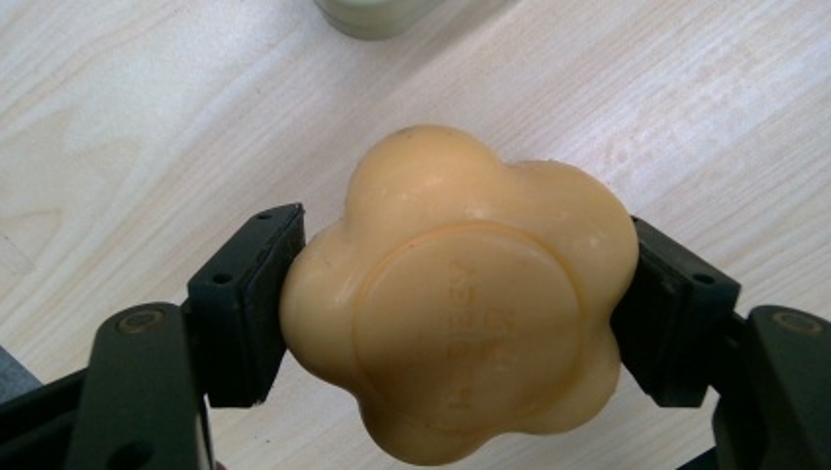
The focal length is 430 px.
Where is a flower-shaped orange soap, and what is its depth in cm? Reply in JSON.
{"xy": [453, 290], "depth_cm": 7.0}
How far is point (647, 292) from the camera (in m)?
0.081
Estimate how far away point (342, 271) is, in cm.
7.4
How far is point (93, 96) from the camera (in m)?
0.145
